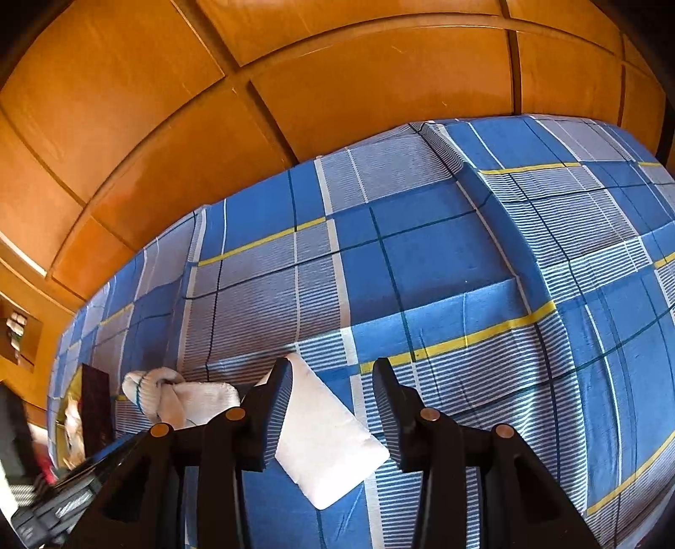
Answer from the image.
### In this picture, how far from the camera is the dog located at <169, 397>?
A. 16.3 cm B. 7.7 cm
A.

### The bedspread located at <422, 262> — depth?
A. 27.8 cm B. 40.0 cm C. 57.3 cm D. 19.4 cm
D.

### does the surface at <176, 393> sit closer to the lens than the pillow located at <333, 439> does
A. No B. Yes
A.

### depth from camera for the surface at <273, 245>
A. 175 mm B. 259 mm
B.

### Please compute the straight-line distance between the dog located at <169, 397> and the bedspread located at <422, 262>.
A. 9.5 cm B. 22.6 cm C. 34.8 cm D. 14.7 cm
B.

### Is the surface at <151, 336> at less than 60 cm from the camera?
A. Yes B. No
A.

